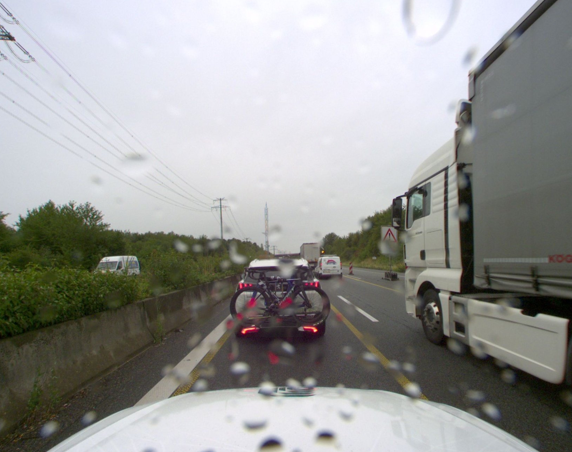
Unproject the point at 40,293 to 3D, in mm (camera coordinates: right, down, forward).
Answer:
(-2786, 763, 3741)

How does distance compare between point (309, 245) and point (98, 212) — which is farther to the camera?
point (309, 245)

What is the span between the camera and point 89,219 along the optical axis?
40586 millimetres

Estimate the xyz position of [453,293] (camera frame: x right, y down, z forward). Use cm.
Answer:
(258, 104, 521)

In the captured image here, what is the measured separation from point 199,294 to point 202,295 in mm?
254

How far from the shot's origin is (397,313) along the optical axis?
30.1 ft

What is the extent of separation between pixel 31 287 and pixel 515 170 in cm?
546

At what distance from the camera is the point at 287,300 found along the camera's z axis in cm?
583

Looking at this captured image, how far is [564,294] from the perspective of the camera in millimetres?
3099

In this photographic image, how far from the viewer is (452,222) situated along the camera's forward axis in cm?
529

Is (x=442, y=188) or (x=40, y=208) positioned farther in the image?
(x=40, y=208)

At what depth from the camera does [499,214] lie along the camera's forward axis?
4.03 metres

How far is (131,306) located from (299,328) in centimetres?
293

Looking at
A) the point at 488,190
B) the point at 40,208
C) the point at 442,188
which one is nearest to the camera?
the point at 488,190

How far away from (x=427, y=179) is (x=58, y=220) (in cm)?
4415

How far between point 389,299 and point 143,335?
8995 millimetres

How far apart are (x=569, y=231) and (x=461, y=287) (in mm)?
2006

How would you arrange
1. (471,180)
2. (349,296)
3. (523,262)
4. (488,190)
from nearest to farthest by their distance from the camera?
(523,262)
(488,190)
(471,180)
(349,296)

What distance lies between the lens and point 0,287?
319cm

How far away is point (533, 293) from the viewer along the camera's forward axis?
11.4 ft

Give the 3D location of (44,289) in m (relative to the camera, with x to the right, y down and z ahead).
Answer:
(-2.77, 0.72, 3.79)

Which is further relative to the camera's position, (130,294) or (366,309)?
(366,309)

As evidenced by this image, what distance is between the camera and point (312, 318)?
18.9 feet
